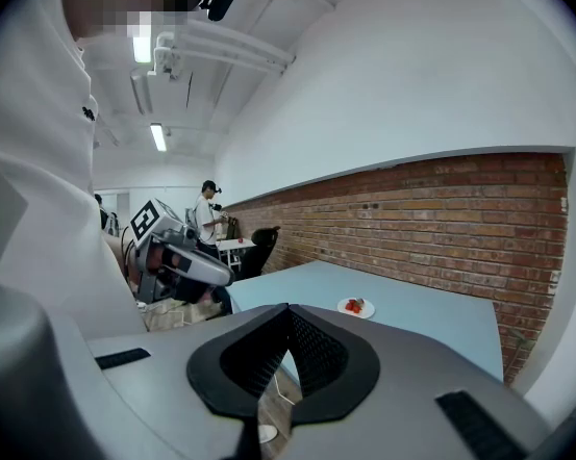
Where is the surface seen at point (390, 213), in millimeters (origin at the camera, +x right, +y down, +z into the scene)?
(593, -92, 818)

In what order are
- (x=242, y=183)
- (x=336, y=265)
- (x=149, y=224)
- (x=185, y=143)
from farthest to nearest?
(x=185, y=143), (x=242, y=183), (x=336, y=265), (x=149, y=224)

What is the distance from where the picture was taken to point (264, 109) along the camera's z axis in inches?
65.53

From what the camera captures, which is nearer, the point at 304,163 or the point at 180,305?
the point at 304,163

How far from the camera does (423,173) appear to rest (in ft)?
2.088

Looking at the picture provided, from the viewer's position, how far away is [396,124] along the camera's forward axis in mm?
601

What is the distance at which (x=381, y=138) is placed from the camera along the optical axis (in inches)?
26.82

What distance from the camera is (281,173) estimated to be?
1.465m

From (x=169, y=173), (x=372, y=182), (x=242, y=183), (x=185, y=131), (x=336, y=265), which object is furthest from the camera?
(x=169, y=173)

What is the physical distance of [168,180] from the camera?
361.1cm

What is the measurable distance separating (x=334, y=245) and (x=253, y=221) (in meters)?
1.534

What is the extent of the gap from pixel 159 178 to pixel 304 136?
4.336m

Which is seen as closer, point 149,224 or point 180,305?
point 149,224

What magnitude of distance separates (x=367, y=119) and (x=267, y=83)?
5.485ft

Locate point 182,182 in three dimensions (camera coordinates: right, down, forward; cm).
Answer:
(-293.8, -130.8, 383.5)

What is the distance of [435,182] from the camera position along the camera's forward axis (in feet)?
1.941

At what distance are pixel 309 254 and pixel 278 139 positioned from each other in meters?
1.169

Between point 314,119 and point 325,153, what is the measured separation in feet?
1.080

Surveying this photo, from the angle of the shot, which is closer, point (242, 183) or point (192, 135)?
point (242, 183)

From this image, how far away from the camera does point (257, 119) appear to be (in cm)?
181.7

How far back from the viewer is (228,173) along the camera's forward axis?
9.748 ft

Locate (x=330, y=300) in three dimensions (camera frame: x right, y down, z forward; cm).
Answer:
(19.8, 32.9, 68.7)

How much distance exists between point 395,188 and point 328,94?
820mm
